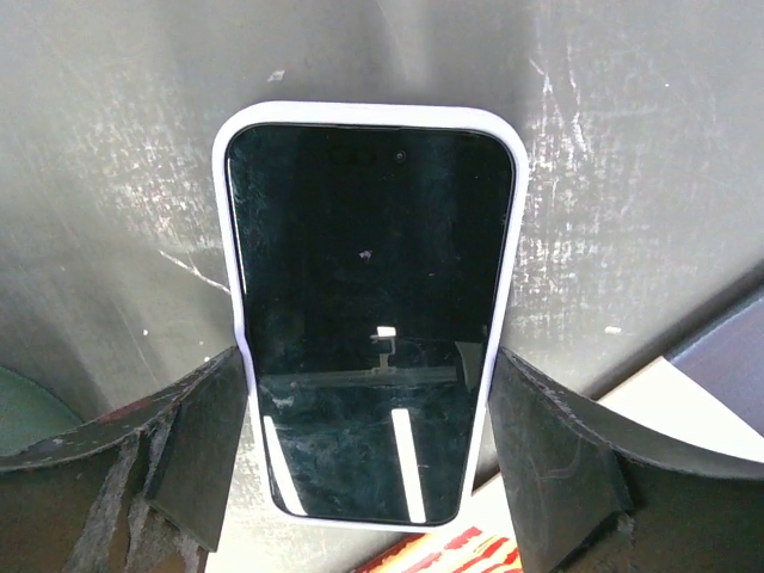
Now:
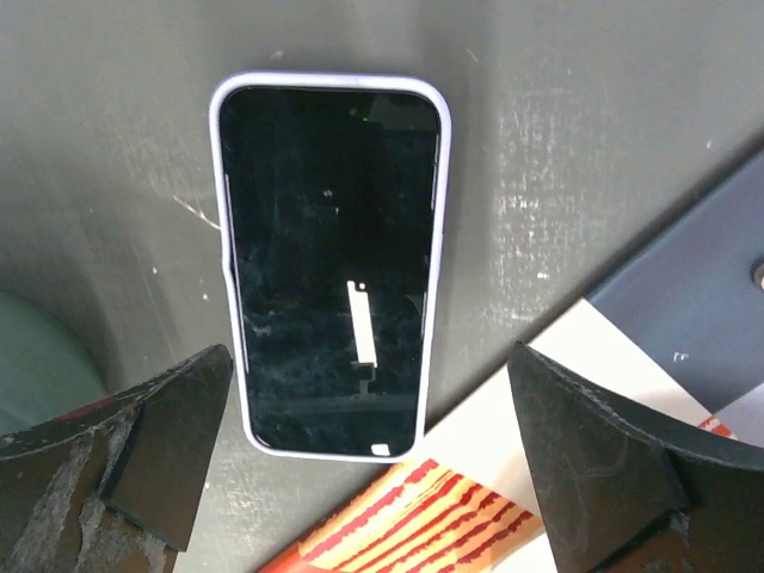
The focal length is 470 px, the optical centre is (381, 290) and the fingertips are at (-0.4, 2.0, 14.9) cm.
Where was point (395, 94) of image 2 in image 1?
[455, 133]
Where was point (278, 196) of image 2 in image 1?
[302, 257]
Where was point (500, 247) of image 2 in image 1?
[562, 299]
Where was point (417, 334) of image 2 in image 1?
[467, 408]
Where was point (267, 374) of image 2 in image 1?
[290, 444]
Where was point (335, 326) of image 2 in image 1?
[369, 399]
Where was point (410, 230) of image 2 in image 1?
[467, 298]
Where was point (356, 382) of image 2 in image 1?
[393, 455]
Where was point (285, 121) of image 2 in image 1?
[309, 166]
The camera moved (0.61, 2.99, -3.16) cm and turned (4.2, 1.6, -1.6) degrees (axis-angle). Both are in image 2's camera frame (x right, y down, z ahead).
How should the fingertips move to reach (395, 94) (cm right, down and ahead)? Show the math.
Same point in image 1: (455, 133)
Lens distortion: small
Corrected for the turn = (455, 133) rotated by (-4.2, -1.6, 1.6) degrees = (444, 173)
Shift in y = 173 − 94 = 79 px
Pixels from centre = 173 − 290 = -117 px
Depth = (focal length × move down − pixels from centre × move ahead) / shift = (470 × 2.99 − (-117) × (-3.16)) / 79 = (1405.3 − 369.72) / 79 = 1035.58 / 79 = 13.1 cm
Right of the camera = (x − centre x) × depth / focal length = (395 − 381) × 13.1 / 470 = 0.4 cm
Down from the camera = (y − centre y) × depth / focal length = (94 − 290) × 13.1 / 470 = -5.5 cm
From the fingertips = (right, down, depth) − fingertips = (0.4, -5.5, 13.1) − (-0.4, 2.0, 14.9) = (0.8, -7.5, -1.8) cm
Between the fingers? no
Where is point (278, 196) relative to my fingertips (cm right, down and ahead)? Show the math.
Same point in image 1: (302, 257)
Lens distortion: small
Corrected for the turn = (302, 257) rotated by (-4.2, -1.6, 1.6) degrees = (289, 289)
Shift in y = 289 − 196 = 93 px
Pixels from centre = 289 − 290 = -1 px
Depth = (focal length × move down − pixels from centre × move ahead) / shift = (470 × 2.99 − (-1) × (-3.16)) / 93 = (1405.3 − 3.16) / 93 = 1402.14 / 93 = 15.1 cm
Right of the camera = (x − centre x) × depth / focal length = (278 − 381) × 15.1 / 470 = -3.3 cm
Down from the camera = (y − centre y) × depth / focal length = (196 − 290) × 15.1 / 470 = -3.0 cm
From the fingertips = (right, down, depth) − fingertips = (-3.3, -3.0, 15.1) − (-0.4, 2.0, 14.9) = (-2.9, -5.0, 0.2) cm
Between the fingers? no
